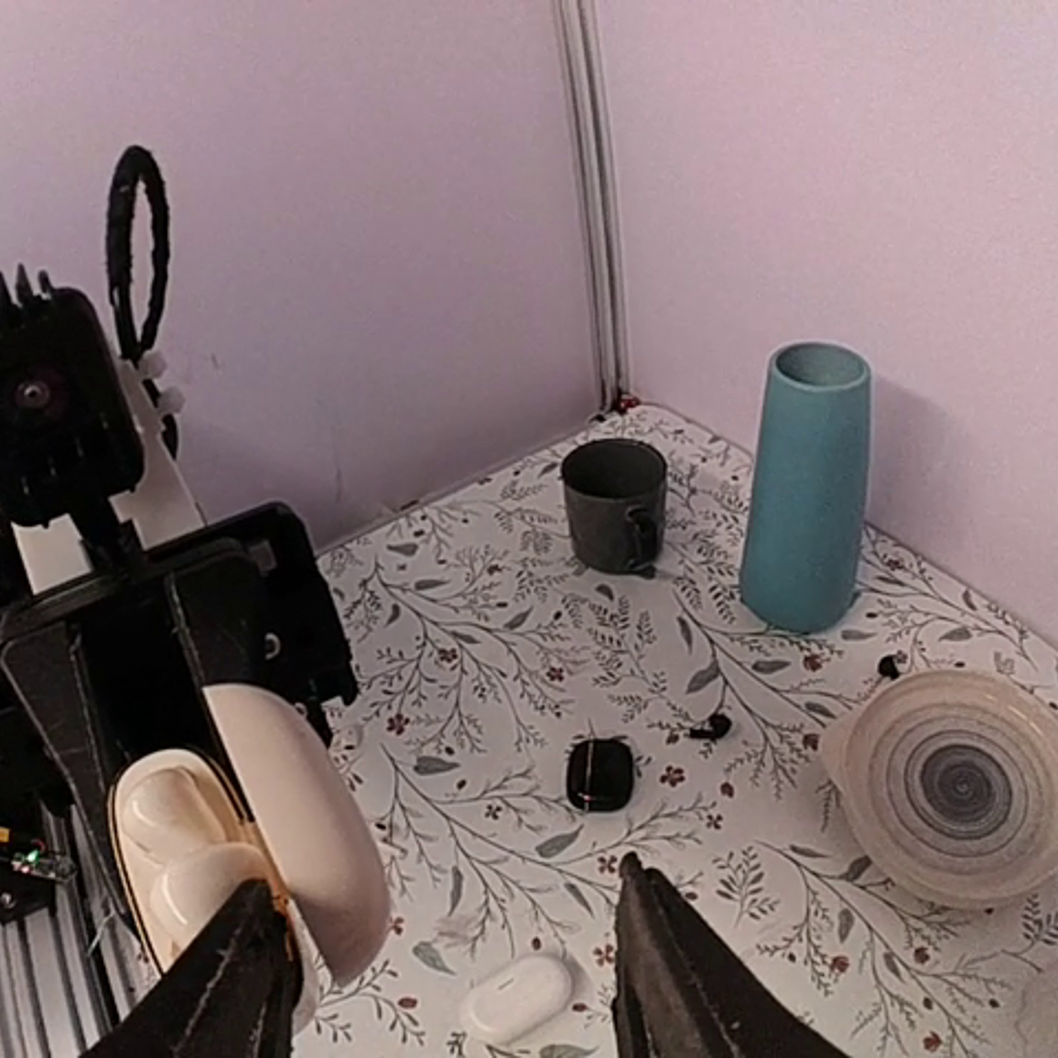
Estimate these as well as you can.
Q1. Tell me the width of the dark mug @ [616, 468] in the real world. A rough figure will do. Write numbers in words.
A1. Eight centimetres

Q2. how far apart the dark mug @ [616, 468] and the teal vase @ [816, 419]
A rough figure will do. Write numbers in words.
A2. Twenty-three centimetres

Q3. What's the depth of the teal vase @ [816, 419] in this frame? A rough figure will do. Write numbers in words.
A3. Forty-four centimetres

